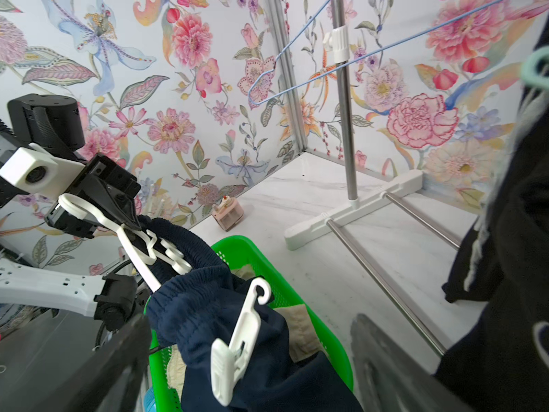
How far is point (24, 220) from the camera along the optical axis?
0.572m

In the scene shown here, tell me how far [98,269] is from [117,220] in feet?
2.223

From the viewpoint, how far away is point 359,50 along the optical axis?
0.618 m

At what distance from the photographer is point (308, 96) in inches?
33.25

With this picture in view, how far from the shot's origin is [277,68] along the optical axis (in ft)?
2.702

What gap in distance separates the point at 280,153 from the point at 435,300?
2.279 ft

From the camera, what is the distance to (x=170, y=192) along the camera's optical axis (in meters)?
0.782

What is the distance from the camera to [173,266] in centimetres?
26.6

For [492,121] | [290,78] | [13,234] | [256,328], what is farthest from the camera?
[290,78]

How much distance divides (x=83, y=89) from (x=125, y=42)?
0.161m

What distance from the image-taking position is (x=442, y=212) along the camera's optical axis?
582 millimetres

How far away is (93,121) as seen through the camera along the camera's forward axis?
0.580m

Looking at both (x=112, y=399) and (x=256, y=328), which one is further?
(x=256, y=328)

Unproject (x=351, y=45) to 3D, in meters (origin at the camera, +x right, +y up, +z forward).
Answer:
(0.200, 0.401, 0.627)

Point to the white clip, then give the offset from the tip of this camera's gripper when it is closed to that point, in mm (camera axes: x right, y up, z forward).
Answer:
[237,342], offset (-13, -30, 44)

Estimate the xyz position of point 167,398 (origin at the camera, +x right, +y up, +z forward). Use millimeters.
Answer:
(-164, -272, 343)

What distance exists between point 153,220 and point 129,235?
0.213 feet
